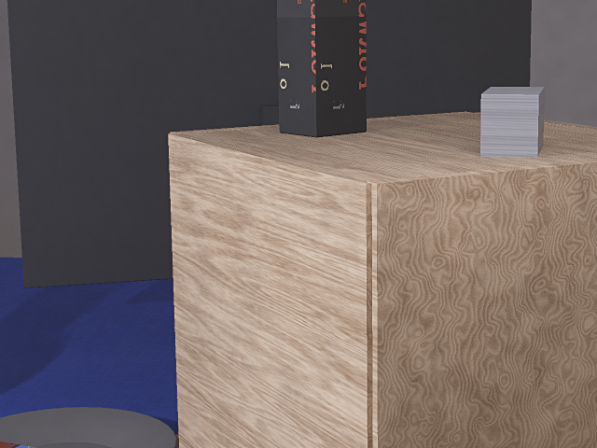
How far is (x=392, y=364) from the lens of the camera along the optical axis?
25.94 inches

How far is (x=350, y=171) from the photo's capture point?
68.6 cm

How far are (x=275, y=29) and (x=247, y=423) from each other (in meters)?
0.629

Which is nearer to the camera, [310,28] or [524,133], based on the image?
[524,133]

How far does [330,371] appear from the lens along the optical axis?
0.696 meters

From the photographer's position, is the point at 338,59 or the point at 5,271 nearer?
the point at 338,59

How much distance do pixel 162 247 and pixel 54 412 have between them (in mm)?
276

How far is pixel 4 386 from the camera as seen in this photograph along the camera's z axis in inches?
50.24

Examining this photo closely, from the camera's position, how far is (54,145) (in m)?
1.307

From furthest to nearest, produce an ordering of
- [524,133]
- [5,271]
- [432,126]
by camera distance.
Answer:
[5,271] > [432,126] > [524,133]

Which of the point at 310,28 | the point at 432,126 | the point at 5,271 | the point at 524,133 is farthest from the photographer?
the point at 5,271

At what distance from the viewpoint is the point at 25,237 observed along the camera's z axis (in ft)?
4.325

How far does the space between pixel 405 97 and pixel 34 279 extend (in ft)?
1.508

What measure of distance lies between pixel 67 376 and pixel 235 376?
0.532 metres

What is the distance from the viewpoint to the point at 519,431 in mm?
708

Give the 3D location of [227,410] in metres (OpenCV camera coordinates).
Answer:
(-0.049, 0.128, 0.839)

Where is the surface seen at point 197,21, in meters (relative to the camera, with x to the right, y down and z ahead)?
(-0.109, -0.218, 1.316)

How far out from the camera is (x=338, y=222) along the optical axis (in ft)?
2.200

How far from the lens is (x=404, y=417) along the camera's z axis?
66.8 cm

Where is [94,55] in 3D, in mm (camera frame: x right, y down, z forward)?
(-217, -180, 1299)

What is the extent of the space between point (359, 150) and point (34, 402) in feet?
1.931

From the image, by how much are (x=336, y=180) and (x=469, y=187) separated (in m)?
0.073

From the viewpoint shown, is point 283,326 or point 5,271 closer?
point 283,326
